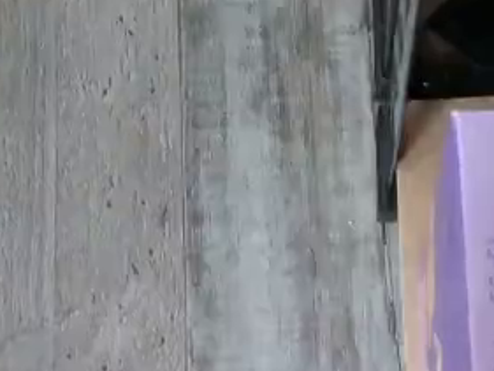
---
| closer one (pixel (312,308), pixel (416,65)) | Pixel (416,65). |
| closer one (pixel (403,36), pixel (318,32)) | Pixel (403,36). |
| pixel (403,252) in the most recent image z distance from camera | 15.1in. |
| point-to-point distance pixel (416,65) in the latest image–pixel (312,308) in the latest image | 5.2in. |
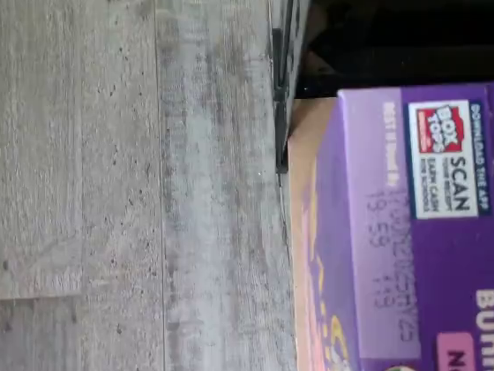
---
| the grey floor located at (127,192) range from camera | 15.4in. |
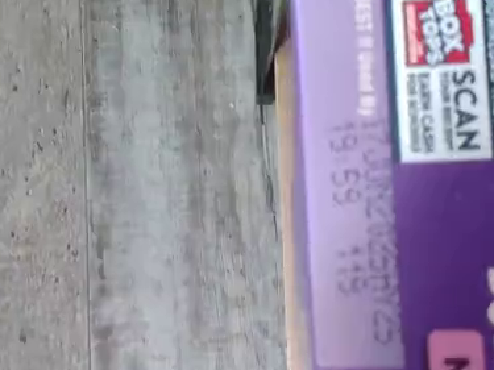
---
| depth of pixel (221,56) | 15.5in. |
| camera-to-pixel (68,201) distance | 15.1in. |
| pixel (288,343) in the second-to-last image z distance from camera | 14.7in. |
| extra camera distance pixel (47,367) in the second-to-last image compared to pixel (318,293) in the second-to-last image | 7.6in. |
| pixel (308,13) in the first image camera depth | 19.1in. |
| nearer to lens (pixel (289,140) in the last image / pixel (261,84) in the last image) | Pixel (289,140) in the last image. |
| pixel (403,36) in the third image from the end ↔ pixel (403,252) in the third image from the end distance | 4.5in. |
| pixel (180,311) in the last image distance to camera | 15.0in. |
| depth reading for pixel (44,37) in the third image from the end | 19.4in. |
